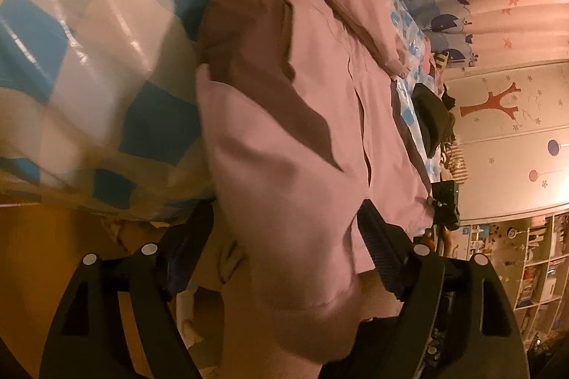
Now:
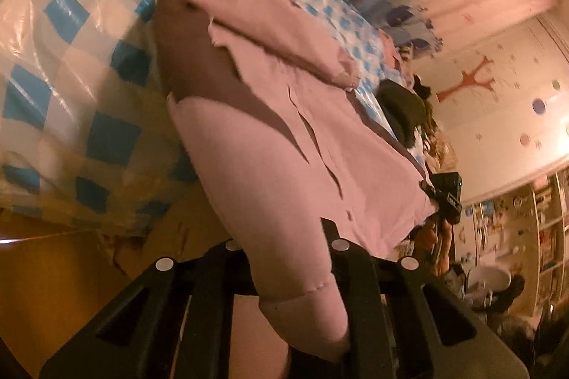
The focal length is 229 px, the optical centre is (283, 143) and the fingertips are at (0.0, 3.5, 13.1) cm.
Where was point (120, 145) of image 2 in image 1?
[173, 134]
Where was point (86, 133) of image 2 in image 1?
[124, 115]
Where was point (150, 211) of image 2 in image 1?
[180, 205]
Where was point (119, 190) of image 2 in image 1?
[157, 189]
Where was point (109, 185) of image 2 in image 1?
[145, 183]
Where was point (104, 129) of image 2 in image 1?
[154, 111]
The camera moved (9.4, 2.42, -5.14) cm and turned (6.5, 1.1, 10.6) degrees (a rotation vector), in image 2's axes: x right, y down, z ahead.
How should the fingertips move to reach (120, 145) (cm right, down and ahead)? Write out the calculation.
Same point in image 1: (173, 134)
Lens distortion: too large to triangulate
Depth by eye ≈ 19.8 cm
Right of the camera ≈ -17.3 cm
Down from the camera ≈ 0.2 cm
Offset = (right, down, depth) - fingertips = (-17.3, 0.2, 19.8) - (0.0, 3.5, 13.1) = (-17.3, -3.3, 6.7) cm
Would closing now pinch that exact spot? no
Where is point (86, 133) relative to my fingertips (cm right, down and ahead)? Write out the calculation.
Same point in image 1: (124, 115)
Lens distortion: too large to triangulate
Depth by eye ≈ 16.1 cm
Right of the camera ≈ -19.2 cm
Down from the camera ≈ -1.0 cm
Offset = (right, down, depth) - fingertips = (-19.2, -1.0, 16.1) - (0.0, 3.5, 13.1) = (-19.2, -4.5, 3.0) cm
Would closing now pinch that exact spot? no
